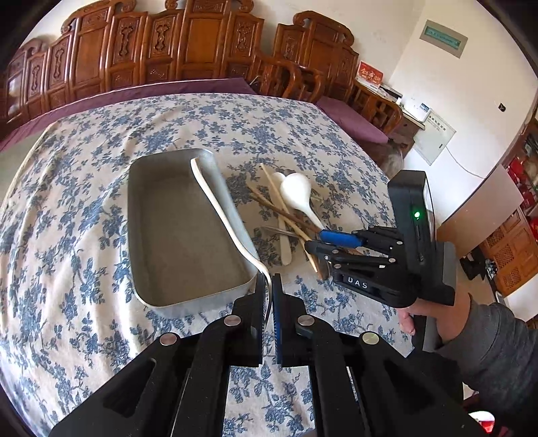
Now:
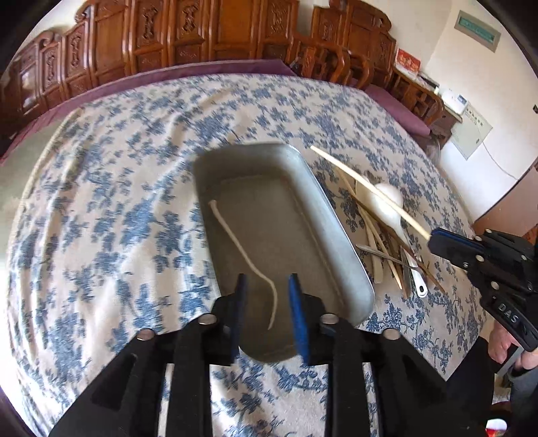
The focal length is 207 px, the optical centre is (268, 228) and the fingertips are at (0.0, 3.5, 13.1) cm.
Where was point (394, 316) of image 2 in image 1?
[308, 297]
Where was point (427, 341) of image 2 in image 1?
[355, 325]
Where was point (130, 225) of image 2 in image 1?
[87, 216]
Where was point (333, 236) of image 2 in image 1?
[232, 221]
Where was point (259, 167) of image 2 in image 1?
[185, 170]
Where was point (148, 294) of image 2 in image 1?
[92, 265]
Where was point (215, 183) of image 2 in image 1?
[149, 183]
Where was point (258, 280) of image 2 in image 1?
[172, 256]
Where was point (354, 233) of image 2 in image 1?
[266, 221]
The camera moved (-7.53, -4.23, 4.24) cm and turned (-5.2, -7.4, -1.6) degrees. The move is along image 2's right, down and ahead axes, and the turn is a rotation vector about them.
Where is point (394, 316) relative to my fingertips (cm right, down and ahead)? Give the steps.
In image 1: (308, 297)
Lens distortion: too large to triangulate
Depth by eye ≈ 20.2 cm
Right of the camera ≈ 15.5 cm
Down from the camera ≈ 10.7 cm
From the fingertips = (right, down, depth) - fingertips = (15.5, 10.7, 20.2) - (0.0, 3.5, 13.1) = (15.5, 7.2, 7.1) cm
Between the fingers? no
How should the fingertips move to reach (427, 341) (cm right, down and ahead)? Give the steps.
In image 1: (355, 325)
Lens distortion: too large to triangulate
Depth by eye ≈ 18.8 cm
Right of the camera ≈ 21.7 cm
Down from the camera ≈ 15.4 cm
From the fingertips = (right, down, depth) - fingertips = (21.7, 15.4, 18.8) - (0.0, 3.5, 13.1) = (21.7, 11.9, 5.7) cm
Between the fingers? no
